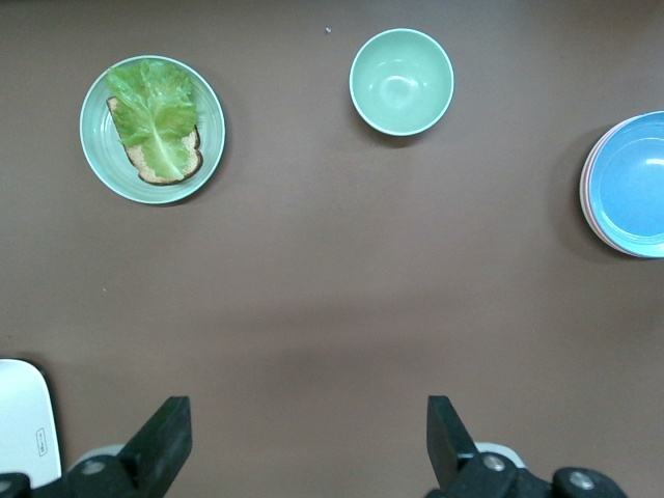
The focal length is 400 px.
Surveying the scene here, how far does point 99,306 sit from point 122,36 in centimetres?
38.8

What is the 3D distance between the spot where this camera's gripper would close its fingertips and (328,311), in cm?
42.5

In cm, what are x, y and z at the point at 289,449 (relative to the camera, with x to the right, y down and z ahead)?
(-6.9, 29.8, 60.8)

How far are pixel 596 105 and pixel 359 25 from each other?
1.158 feet

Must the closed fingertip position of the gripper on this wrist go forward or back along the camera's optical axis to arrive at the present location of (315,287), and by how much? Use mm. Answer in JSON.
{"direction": "forward", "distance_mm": 422}

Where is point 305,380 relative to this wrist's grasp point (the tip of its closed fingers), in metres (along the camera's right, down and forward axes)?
(-0.034, 0.126, 0.434)

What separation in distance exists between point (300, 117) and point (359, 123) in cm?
8.4

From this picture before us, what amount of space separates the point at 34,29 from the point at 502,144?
2.222 ft

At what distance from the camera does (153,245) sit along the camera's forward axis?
1.915 feet

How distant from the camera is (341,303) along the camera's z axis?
23.15 inches

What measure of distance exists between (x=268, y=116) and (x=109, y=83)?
0.694 ft

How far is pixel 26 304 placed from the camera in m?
0.592

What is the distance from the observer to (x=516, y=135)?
0.569 m

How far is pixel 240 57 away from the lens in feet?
1.841

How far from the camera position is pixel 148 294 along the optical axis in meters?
0.589

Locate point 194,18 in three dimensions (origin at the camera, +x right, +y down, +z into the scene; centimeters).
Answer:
(-19.7, -32.9, 55.7)

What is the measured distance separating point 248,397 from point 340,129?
1.369 feet

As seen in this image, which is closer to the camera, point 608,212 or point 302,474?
point 608,212

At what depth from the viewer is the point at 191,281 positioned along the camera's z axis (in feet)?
1.926

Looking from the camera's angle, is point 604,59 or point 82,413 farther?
point 82,413

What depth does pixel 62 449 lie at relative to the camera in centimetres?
61.1

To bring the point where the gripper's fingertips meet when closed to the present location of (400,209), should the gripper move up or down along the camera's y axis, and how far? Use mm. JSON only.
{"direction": "up", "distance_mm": 126}

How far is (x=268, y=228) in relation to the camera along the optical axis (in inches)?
22.83

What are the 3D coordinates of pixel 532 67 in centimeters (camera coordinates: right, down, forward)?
(27.8, -26.1, 56.1)
